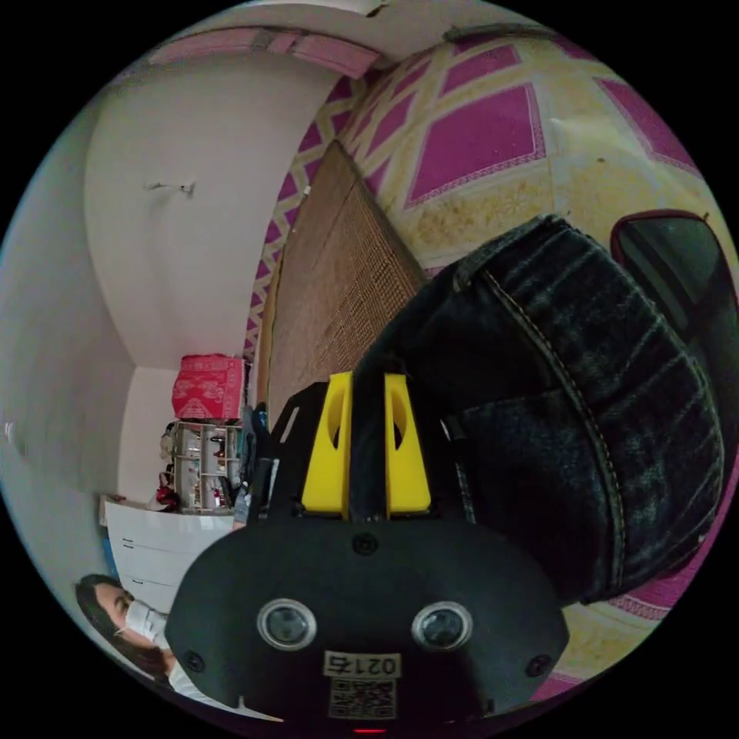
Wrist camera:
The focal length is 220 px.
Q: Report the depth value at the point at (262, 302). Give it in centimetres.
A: approximately 249.4cm
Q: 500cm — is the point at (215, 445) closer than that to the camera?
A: yes
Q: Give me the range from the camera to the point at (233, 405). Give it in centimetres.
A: approximately 305.9cm
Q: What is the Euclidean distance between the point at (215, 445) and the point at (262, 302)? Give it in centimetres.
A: approximately 256.5cm
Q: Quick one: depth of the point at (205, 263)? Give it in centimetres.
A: approximately 179.0cm
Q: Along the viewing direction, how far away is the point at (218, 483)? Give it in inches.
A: approximately 112.9in
